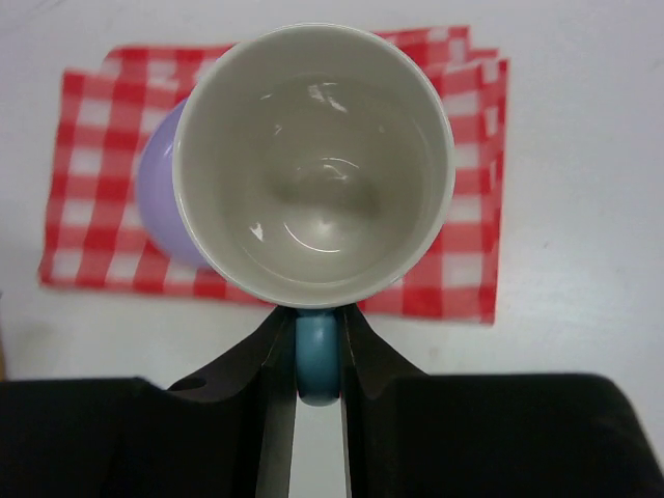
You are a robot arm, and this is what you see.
What's the length of the vector from the plate at pixel column 157, row 198 to the cloth at pixel column 94, row 167 (centimetres)? Round it. Answer: 8 cm
What's the length of the vector from the spot at column 35, row 54 to the mug at pixel column 312, row 167 (centimetres)? Round it. Answer: 57 cm
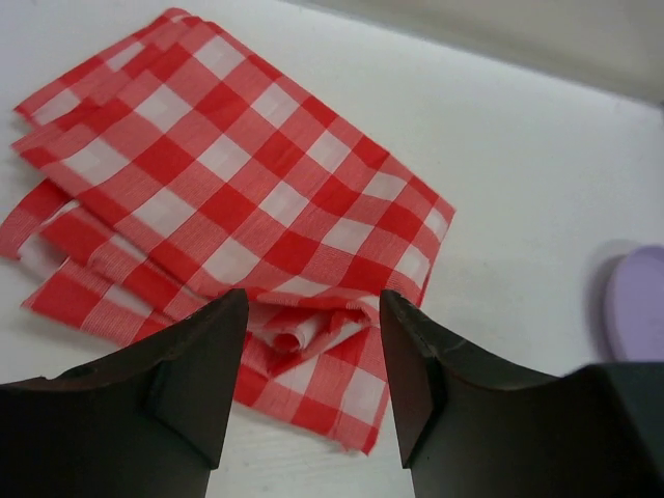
What's the length of the vector from the checked cloth at pixel column 238, row 176 to the spot at column 462, row 234 (centimetres)? Round it. Answer: 22 cm
What's the length of the vector from the spot at column 359, row 267 to the spot at column 557, row 261 (centimetres)? Round it. Answer: 27 cm
